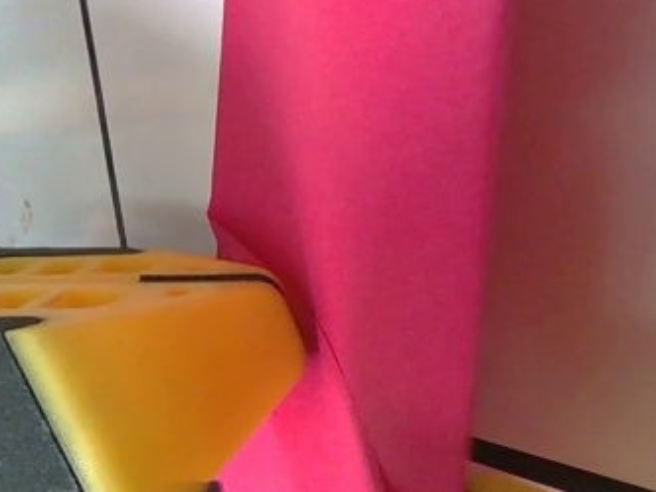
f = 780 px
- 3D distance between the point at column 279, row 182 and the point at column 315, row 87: 0.021 m
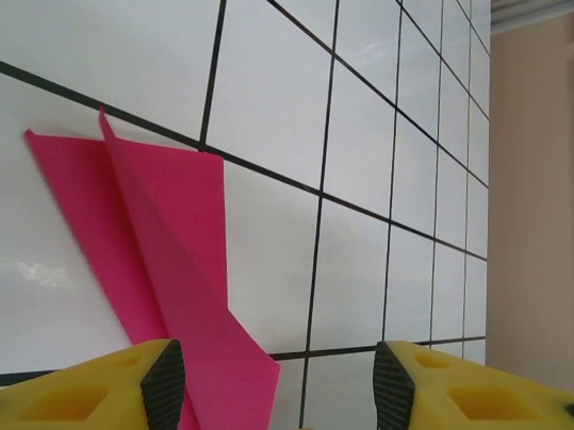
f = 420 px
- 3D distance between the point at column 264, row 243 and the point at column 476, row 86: 0.469 m
